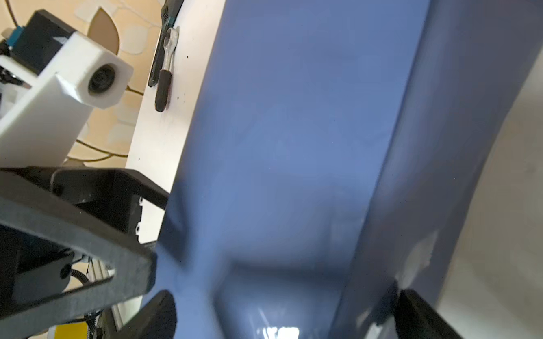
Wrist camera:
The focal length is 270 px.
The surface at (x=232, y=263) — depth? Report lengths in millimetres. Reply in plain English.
Looks like 115 millimetres.
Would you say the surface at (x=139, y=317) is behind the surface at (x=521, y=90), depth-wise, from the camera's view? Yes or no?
No.
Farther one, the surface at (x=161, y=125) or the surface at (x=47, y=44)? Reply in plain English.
That would be the surface at (x=161, y=125).
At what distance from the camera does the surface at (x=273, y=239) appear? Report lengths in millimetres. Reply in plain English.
Roughly 100 millimetres from the viewpoint.
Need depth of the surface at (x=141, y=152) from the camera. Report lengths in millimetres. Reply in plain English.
Estimated at 514 millimetres.
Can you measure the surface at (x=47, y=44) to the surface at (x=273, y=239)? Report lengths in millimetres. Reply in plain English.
Best guess: 163 millimetres.
